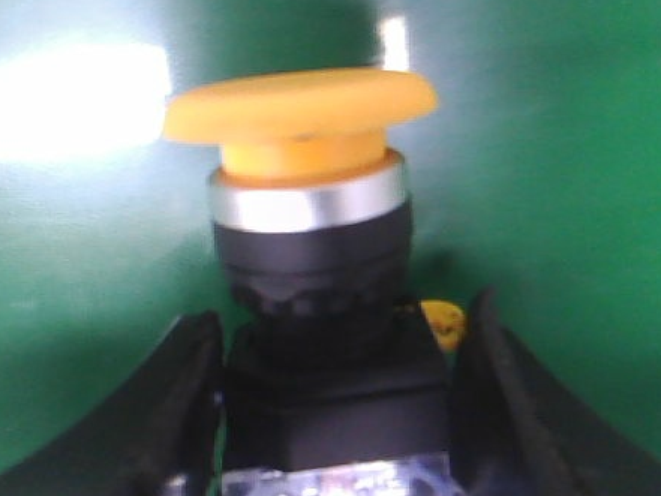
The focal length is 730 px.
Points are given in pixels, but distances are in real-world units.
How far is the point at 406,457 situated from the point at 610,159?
68mm

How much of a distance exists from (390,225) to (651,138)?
61 millimetres

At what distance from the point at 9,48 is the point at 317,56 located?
50mm

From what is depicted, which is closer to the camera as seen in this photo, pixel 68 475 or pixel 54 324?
pixel 68 475

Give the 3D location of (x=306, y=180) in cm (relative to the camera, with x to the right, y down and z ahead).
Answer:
(-0.3, -0.9, 10.0)

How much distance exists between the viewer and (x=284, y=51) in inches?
4.86

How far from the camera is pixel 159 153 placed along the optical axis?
0.421 feet

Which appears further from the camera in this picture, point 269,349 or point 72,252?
point 72,252

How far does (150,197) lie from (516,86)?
0.068 m

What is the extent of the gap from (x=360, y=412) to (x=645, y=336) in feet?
0.230

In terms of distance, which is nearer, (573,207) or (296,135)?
(296,135)

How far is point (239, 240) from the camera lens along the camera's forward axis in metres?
0.104

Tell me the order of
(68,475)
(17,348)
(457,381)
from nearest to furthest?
(68,475) < (457,381) < (17,348)

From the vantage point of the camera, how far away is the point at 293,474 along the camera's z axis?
109 millimetres

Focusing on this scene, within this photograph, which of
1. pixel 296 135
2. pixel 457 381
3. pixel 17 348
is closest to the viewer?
pixel 296 135

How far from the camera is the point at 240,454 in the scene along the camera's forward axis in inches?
4.41

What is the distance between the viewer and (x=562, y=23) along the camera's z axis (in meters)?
0.128

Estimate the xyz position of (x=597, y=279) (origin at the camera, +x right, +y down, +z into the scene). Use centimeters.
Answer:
(5.2, 0.6, 14.3)

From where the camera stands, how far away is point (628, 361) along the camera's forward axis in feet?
0.485

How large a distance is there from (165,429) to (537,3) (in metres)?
0.093

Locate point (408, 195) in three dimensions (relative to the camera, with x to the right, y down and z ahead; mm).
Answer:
(12, -8, 111)

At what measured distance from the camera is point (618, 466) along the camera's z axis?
0.079 m

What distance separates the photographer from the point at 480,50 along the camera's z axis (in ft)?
0.419
